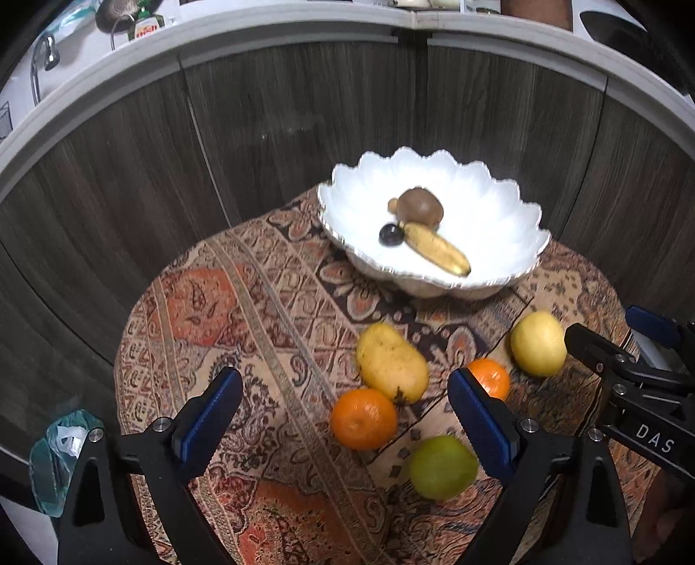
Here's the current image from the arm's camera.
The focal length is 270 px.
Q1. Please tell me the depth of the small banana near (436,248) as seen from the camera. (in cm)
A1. Around 27.7 centimetres.

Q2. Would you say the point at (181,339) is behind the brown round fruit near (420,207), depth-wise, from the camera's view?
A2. No.

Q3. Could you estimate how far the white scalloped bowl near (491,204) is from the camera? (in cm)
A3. Around 33.2 centimetres.

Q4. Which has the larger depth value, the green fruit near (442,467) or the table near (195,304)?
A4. The table.

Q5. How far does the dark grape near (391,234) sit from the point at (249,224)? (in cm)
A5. Around 21.7 centimetres.

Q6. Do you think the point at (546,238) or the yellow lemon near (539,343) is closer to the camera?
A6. The yellow lemon near (539,343).

